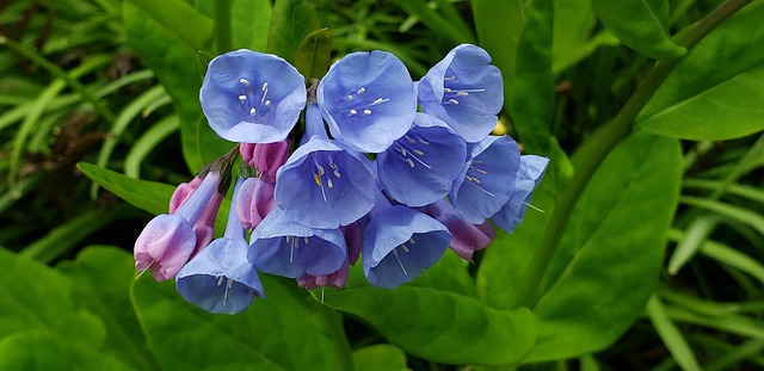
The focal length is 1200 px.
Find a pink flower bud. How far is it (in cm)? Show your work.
Pixel: (165, 246)
Opposite edges: (142, 271), (183, 217)
Size in pixels = sqrt((183 - 142)^2 + (271 - 217)^2) = 68 px
Actual size: about 1.2 cm
Distance = focal length * actual size / size in pixels = 1200 * 1.2 / 68 = 21.2 cm
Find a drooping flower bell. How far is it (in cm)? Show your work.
Pixel: (222, 272)
Opposite edges: (209, 310), (241, 180)
Size in pixels = sqrt((241 - 209)^2 + (310 - 180)^2) = 134 px
Actual size: about 2.5 cm
Distance = focal length * actual size / size in pixels = 1200 * 2.5 / 134 = 22.4 cm
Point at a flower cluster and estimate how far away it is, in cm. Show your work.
Pixel: (343, 177)
Opposite edges: (139, 237), (507, 137)
Size in pixels = sqrt((507 - 139)^2 + (237 - 137)^2) = 381 px
Actual size: about 6.8 cm
Distance = focal length * actual size / size in pixels = 1200 * 6.8 / 381 = 21.4 cm
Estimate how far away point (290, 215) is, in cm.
20.6
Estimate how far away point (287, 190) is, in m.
0.205
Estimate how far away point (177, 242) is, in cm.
22.1
